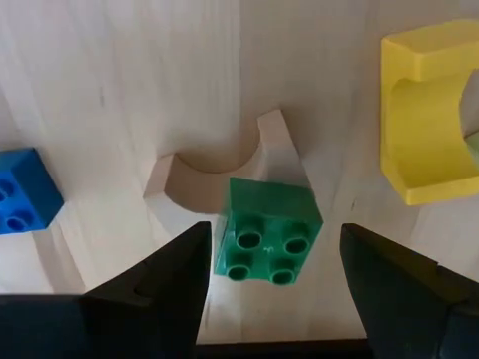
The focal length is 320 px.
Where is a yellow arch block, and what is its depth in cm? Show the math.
Location: (436, 104)
Opposite edges: (450, 21), (450, 198)
Apparent size = 198 - 21 = 177 px
True size ≈ 6.4 cm
Distance = focal length · true size / apparent size = 320 · 6.4 / 177 = 11.6 cm
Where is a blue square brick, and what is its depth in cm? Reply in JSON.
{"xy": [2, 189], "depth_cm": 12.4}
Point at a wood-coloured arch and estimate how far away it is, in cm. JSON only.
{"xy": [214, 173], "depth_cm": 15.0}
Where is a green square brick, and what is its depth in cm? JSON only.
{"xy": [268, 229], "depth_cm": 10.1}
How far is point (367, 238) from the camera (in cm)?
9.0
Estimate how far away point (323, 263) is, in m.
0.187
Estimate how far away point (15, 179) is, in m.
0.126
